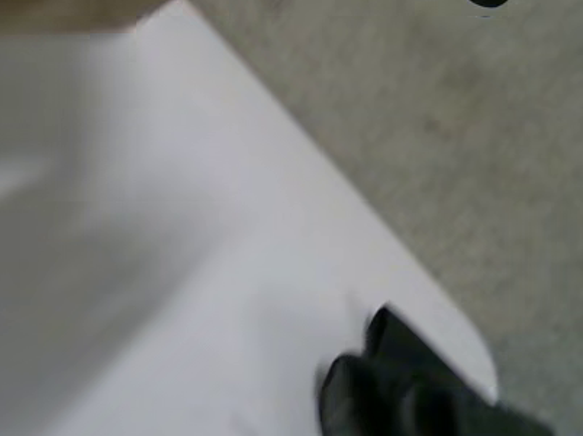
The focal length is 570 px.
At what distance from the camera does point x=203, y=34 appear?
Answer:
596 millimetres
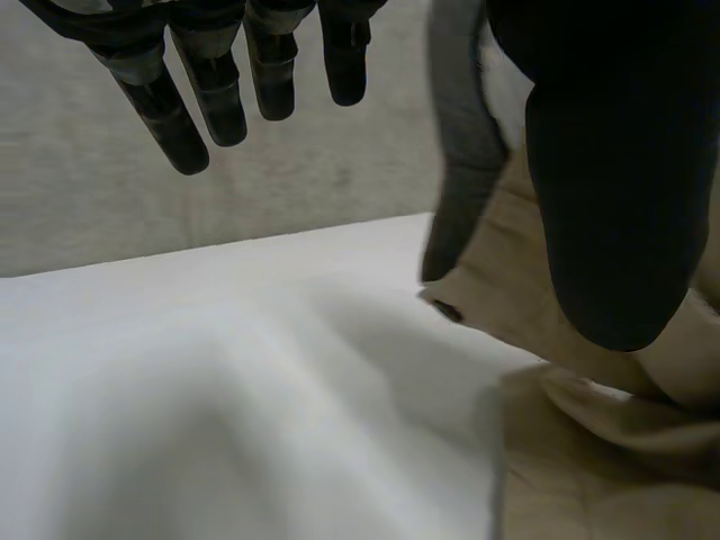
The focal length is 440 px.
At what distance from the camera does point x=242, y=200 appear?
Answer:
576 millimetres
